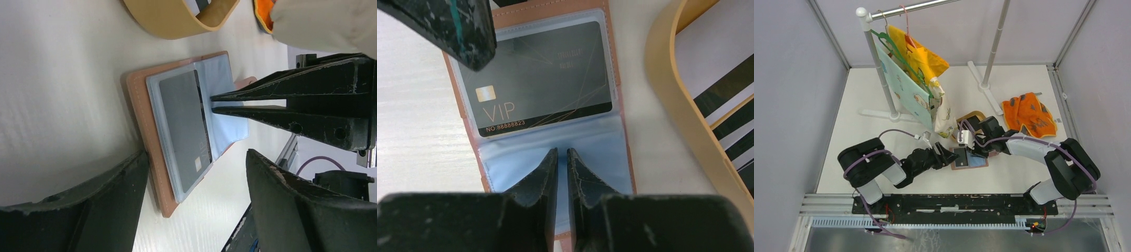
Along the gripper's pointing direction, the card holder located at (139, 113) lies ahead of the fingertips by 0.6 inches.
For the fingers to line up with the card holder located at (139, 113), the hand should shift 1.3 inches left.
